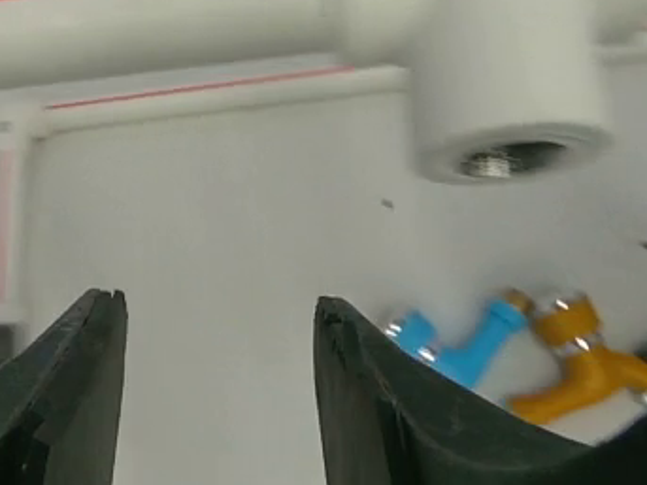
Is the spot at pixel (591, 59) less than 60 millimeters out from the lens?
Answer:
No.
Relative to the spot at pixel (57, 57), how far back does the spot at pixel (187, 348) sit? Use a full sentence.
Answer:
In this image, the spot at pixel (187, 348) is behind the spot at pixel (57, 57) by roughly 374 millimeters.
Of the spot at pixel (116, 231) and the spot at pixel (381, 484), is the latter farther from the camera?
Answer:
No.
Depth to the spot at pixel (153, 378), please. Use a full sentence.
Answer:
Along the camera's viewing axis, the spot at pixel (153, 378) is 514 millimeters out.
What's the depth of the spot at pixel (483, 436) in this frame? Use a full sentence.
Answer:
Along the camera's viewing axis, the spot at pixel (483, 436) is 81 millimeters out.
Now find how far the spot at pixel (187, 348) is from the spot at pixel (591, 59). Use a full sentence.
Answer:
A straight line from the spot at pixel (591, 59) to the spot at pixel (187, 348) would be 426 millimeters long.
